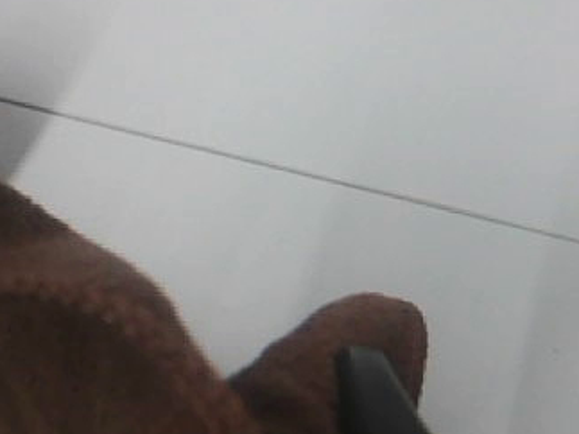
Q: Looking at this photo, what's the depth of point column 214, row 29?
A: Around 30.3 inches.
Q: For point column 176, row 26 and point column 397, row 187, which is farther from the camera?
A: Point column 176, row 26.
Q: Estimate the camera's range to point column 176, row 140.
A: Around 28.1 inches.
Q: Depth estimate for point column 4, row 4, please.
A: Around 32.0 inches.
Q: Estimate how far point column 276, row 131 lies from point column 176, row 140 in the physical scene.
A: Around 3.2 inches.
